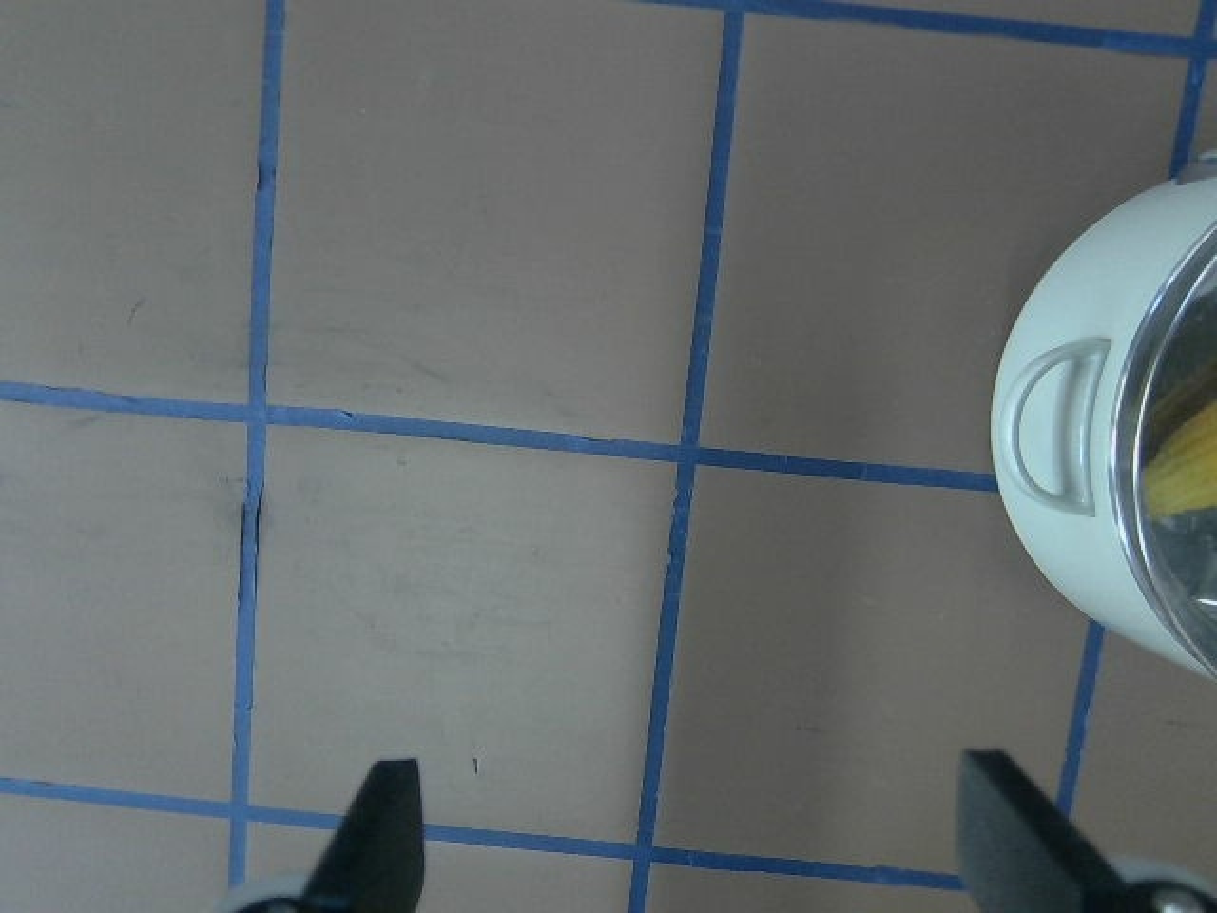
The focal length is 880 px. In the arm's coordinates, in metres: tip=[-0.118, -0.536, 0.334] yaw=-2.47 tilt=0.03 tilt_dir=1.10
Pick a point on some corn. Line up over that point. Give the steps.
Corn: pixel (1181, 474)
Spot straight below the gripper: (651, 492)
Error right in the picture ≈ 0.249 m
Error up in the picture ≈ 0.018 m
Picture right, in the arm's axes = (cos(yaw), sin(yaw)) = (cos(-2.47), sin(-2.47)) = (-0.783, -0.622)
Picture up, in the arm's axes = (-sin(yaw), cos(yaw)) = (0.622, -0.783)
Move = error right · picture right + error up · picture up = 0.249 · (-0.783, -0.622) + 0.018 · (0.622, -0.783) = (-0.184, -0.169) m
New position = tip + move = (-0.118, -0.536) + (-0.184, -0.169) = (-0.302, -0.705) m
Distance to move = √((-0.184)² + (-0.169)²) = 0.250 m
Lined up to begin with (within 0.02 m)? 0.250 ≥ 0.02, so no
